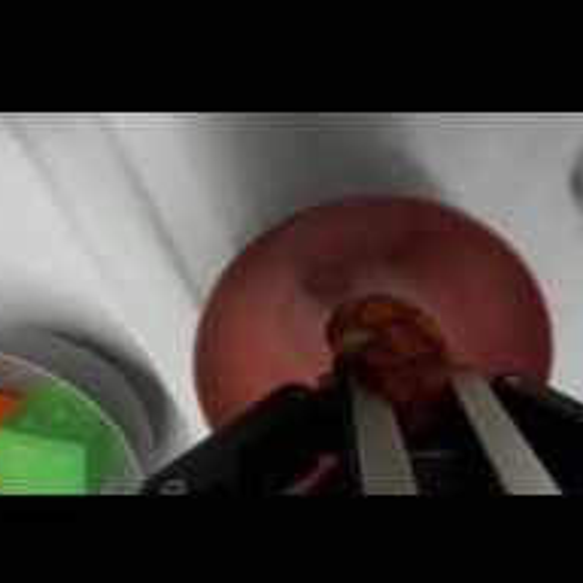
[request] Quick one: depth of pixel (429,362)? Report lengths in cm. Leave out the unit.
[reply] 10.9
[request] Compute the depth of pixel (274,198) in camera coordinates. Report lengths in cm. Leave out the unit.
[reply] 21.6
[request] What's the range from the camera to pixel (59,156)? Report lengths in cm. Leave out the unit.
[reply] 21.5
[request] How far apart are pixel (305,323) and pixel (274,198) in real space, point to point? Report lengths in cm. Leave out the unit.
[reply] 7.9
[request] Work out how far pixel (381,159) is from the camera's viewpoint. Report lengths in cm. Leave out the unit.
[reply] 20.8
